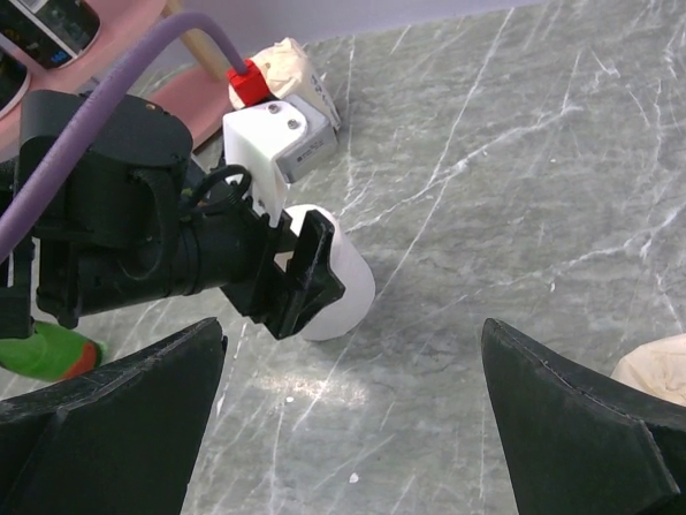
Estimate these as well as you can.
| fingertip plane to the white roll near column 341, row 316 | 18.5 centimetres |
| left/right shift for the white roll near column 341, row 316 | Left by 2.2 centimetres |
